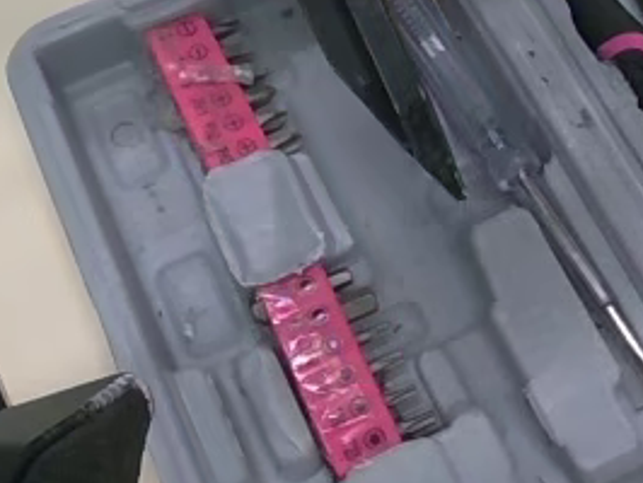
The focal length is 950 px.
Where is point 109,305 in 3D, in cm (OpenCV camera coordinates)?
(-4.8, 1.5, 22.4)

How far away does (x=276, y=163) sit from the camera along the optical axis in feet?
0.761

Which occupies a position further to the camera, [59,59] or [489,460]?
[59,59]

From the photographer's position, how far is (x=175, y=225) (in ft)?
0.788

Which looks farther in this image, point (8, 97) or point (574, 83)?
point (8, 97)

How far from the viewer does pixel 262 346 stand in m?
0.218

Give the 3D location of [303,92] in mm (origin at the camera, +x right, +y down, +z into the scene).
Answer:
(-4, -37, 249)

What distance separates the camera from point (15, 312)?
0.796 feet

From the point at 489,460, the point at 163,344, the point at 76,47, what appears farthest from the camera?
the point at 76,47

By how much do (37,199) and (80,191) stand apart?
2.3cm

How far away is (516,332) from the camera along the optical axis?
209 mm

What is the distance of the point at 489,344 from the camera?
0.699ft

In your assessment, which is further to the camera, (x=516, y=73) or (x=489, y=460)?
(x=516, y=73)

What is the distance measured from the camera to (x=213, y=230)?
0.748 ft

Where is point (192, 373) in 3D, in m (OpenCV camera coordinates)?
(-0.029, 0.030, 0.217)

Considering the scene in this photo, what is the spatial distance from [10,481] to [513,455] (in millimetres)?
148

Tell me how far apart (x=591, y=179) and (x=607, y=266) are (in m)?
0.021

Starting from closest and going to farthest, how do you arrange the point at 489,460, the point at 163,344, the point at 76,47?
1. the point at 489,460
2. the point at 163,344
3. the point at 76,47

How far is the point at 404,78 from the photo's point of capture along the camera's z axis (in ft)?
0.687

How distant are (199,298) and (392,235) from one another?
48mm

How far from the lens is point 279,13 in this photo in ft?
0.853

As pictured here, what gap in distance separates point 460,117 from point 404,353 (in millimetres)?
63
